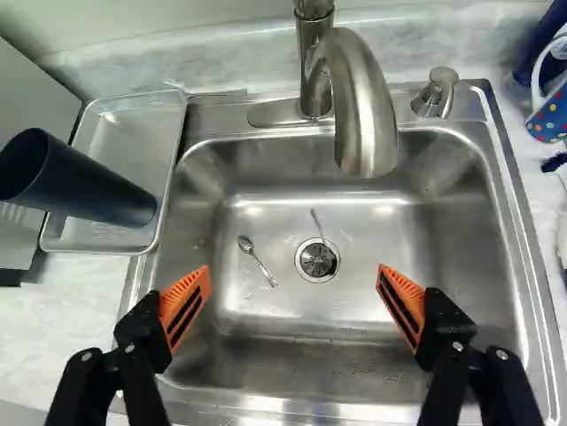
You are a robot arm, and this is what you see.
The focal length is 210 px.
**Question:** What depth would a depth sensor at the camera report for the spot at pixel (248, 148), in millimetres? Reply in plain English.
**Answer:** The camera is 420 mm from the spot at pixel (248, 148).

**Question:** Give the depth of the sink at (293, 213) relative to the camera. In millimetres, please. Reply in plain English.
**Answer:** It's about 551 mm away.

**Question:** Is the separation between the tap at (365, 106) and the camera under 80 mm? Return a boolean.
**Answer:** False

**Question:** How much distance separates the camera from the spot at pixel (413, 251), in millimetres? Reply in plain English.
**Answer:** Roughly 474 mm from the viewpoint.

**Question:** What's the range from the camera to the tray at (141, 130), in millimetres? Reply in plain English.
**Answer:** 434 mm, roughly.

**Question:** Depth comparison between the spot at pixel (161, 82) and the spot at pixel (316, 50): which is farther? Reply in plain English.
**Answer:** The spot at pixel (161, 82) sits farther back.

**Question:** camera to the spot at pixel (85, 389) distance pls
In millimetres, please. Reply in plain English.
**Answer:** 86 mm, roughly.

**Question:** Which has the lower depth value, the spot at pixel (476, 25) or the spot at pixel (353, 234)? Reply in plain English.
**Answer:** Closer: the spot at pixel (476, 25)

